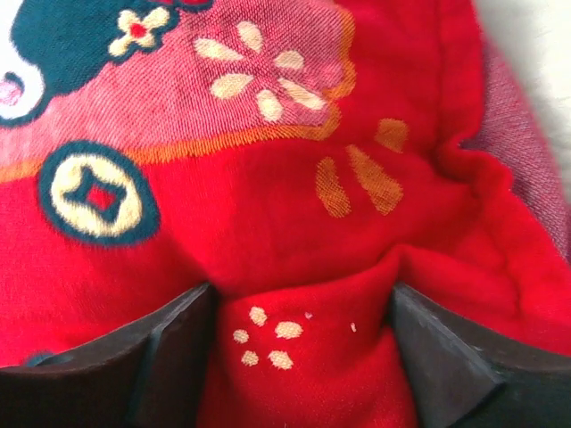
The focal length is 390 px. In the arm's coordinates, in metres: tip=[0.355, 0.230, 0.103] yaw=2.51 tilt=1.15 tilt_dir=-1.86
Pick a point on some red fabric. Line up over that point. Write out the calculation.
Red fabric: pixel (232, 205)
Where the gripper would land: (300, 288)
Error right in the picture ≈ 0.012 m, ignoring height (the point only appears left of the landing spot because of the viewpoint)
Error up in the picture ≈ 0.021 m
Picture right, in the arm's axes = (cos(yaw), sin(yaw)) = (cos(2.51), sin(2.51)) = (-0.807, 0.590)
Picture up, in the arm's axes = (-sin(yaw), cos(yaw)) = (-0.590, -0.807)
Move = error right · picture right + error up · picture up = 0.012 · (-0.807, 0.590) + 0.021 · (-0.590, -0.807) = (-0.022, -0.010) m
New position = tip + move = (0.355, 0.230) + (-0.022, -0.010) = (0.333, 0.220) m
Distance to move = √((-0.022)² + (-0.010)²) = 0.024 m
Lined up before the move (within 0.02 m)? 0.024 ≥ 0.02, so no
